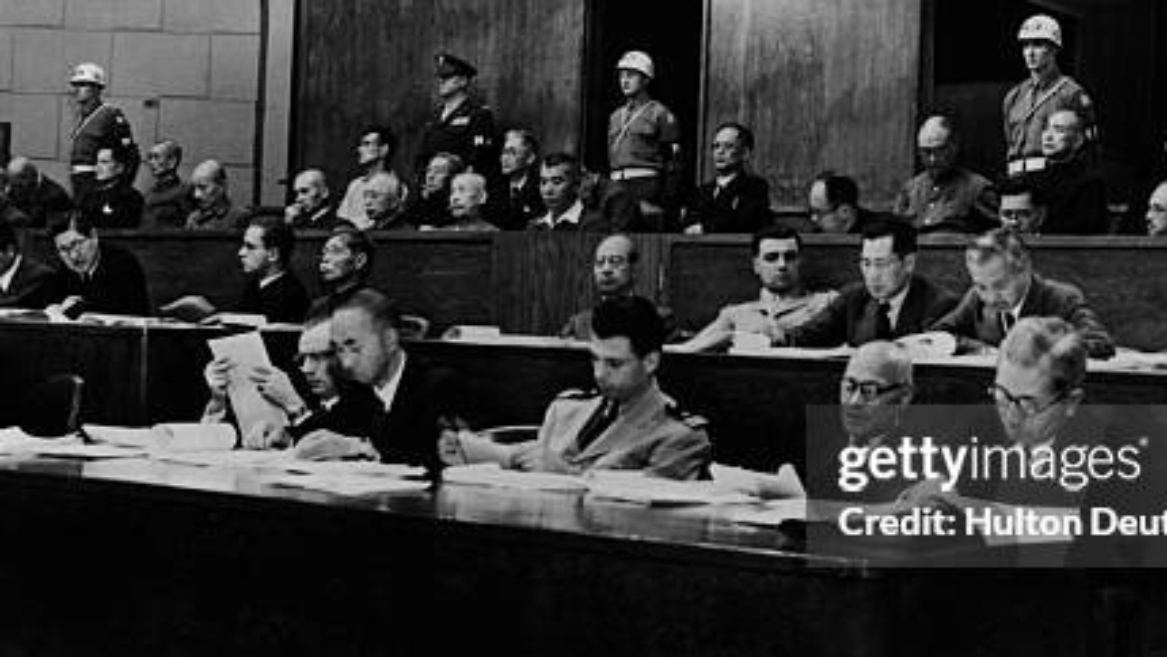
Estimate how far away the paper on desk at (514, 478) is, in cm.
363.9
